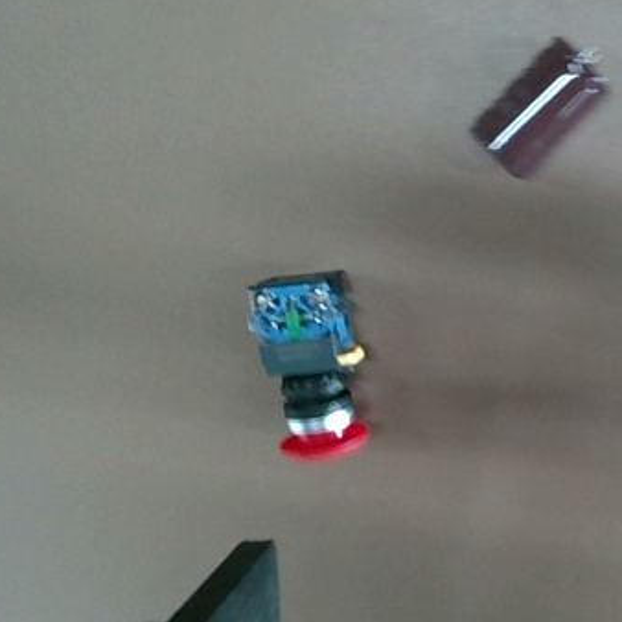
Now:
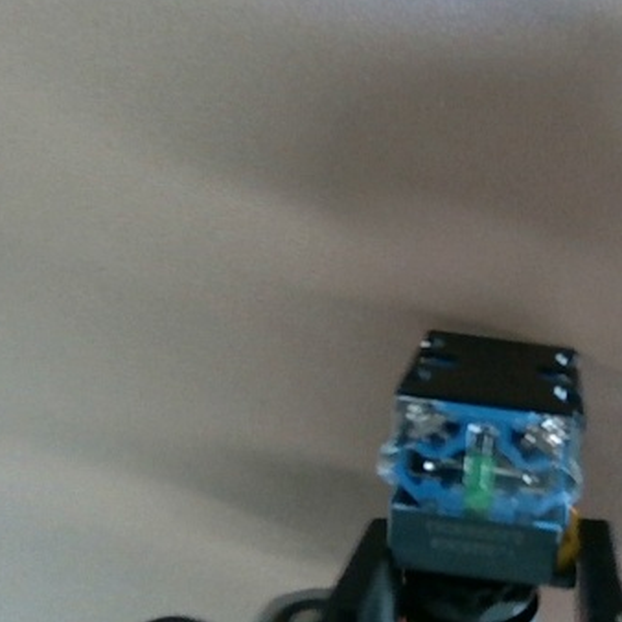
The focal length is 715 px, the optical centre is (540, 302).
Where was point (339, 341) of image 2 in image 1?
[218, 287]
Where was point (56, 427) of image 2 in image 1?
[91, 361]
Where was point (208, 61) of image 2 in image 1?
[141, 170]
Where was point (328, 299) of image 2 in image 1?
[209, 267]
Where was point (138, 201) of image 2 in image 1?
[118, 237]
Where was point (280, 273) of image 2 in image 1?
[186, 259]
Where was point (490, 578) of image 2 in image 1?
[289, 371]
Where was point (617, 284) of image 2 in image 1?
[335, 235]
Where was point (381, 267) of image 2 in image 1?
[230, 248]
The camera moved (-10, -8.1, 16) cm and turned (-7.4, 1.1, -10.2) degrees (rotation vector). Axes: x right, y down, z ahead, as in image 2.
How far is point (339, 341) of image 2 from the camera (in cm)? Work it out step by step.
Match in image 1: (218, 287)
Lens distortion: small
Without the rotation = (218, 287) rotated by (7.4, -1.1, 10.2) degrees = (212, 134)
Parallax in y = 134 - 341 = -207 px
Pixels from centre = 134 - 302 = -168 px
Depth = (focal length · move down - pixels from centre · move ahead) / parallax = (715 · (-8.1) - (-168) · 16) / (-207) = (-5791.5 - (-2688)) / (-207) = -3103.5 / (-207) = 15.0 cm
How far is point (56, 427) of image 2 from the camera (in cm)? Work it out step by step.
Match in image 1: (91, 361)
Lens distortion: too large to triangulate
Estimated depth ≈ 16.2 cm
